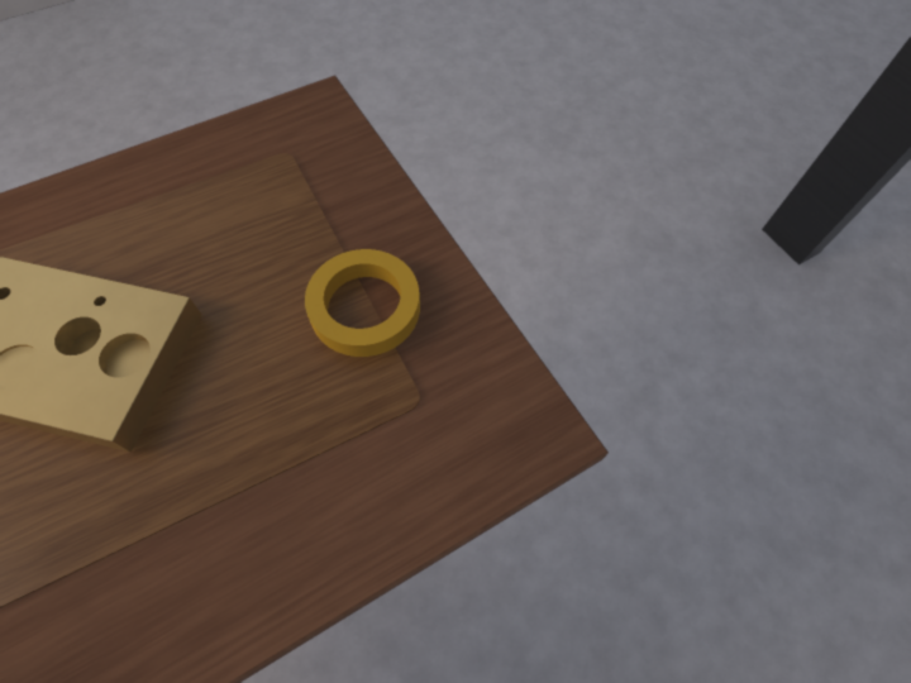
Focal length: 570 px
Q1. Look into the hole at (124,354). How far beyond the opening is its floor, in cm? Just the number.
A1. 1.3

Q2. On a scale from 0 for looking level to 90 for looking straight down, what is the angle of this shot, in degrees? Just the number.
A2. 62

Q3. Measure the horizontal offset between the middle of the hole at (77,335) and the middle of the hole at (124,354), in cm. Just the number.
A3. 5.2

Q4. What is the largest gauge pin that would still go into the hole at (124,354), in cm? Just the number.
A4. 4.5

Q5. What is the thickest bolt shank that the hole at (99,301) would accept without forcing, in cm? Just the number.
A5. 1.2

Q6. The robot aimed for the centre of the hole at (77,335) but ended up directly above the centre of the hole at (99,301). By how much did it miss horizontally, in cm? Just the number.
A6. 3.9

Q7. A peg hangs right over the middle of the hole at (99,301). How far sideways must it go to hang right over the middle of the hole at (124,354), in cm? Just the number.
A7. 6.9

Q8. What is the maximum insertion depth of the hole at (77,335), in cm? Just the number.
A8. 2.4

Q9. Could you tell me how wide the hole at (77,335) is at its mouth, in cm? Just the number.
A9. 4.1

